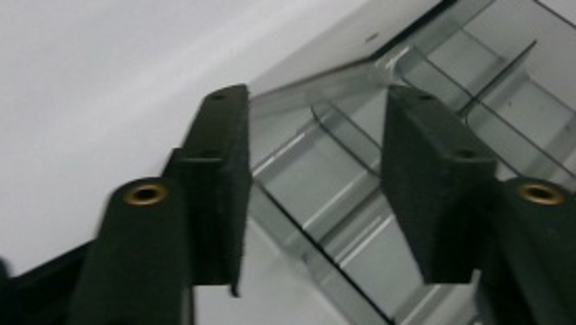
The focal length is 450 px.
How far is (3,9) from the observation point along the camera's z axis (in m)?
0.272

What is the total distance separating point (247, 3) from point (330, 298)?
0.188 m

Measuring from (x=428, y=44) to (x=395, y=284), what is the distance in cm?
14.8

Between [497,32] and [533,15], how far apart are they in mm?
26

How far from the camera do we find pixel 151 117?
0.805 ft

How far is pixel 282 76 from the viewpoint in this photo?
26.2 cm

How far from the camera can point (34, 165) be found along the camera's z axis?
0.752 feet

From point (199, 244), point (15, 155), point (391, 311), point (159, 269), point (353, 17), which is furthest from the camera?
point (353, 17)

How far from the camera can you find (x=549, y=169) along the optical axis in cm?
24.4

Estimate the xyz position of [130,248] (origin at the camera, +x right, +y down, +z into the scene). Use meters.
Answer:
(-0.023, 0.012, 0.066)

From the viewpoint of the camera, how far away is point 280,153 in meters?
0.239

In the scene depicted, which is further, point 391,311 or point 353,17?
point 353,17

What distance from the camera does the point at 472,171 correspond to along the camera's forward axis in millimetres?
77

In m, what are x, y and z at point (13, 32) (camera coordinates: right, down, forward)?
(-0.164, -0.078, 0.266)

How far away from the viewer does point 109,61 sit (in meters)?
0.260

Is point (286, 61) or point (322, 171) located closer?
point (322, 171)

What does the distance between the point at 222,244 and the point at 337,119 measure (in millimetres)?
173

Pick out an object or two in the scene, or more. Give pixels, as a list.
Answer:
- lid (426, 9)
